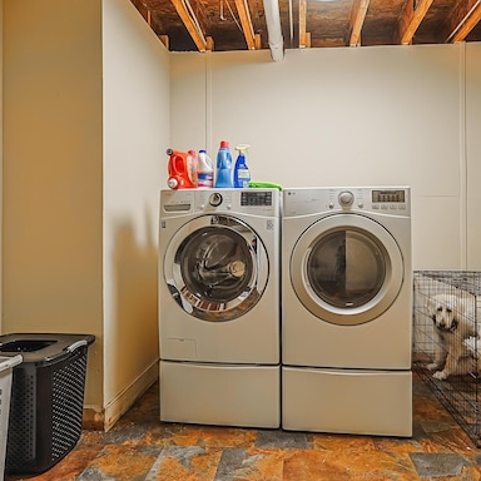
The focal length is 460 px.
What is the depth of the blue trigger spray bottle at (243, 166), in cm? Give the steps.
Endpoints: (242, 144), (242, 187)
True span ≈ 23.5 cm
Span in pixels = 187 - 144 = 43 px
Distance from the camera = focal length * true span / span in pixels = 460 * 23.5 / 43 = 251.4 cm
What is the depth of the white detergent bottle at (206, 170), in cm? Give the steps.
Endpoints: (205, 150), (205, 187)
True span ≈ 19.6 cm
Span in pixels = 187 - 150 = 37 px
Distance from the camera = focal length * true span / span in pixels = 460 * 19.6 / 37 = 243.7 cm
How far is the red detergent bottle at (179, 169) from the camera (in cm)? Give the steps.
Endpoints: (175, 149), (175, 189)
True span ≈ 21.1 cm
Span in pixels = 189 - 149 = 40 px
Distance from the camera = focal length * true span / span in pixels = 460 * 21.1 / 40 = 242.7 cm
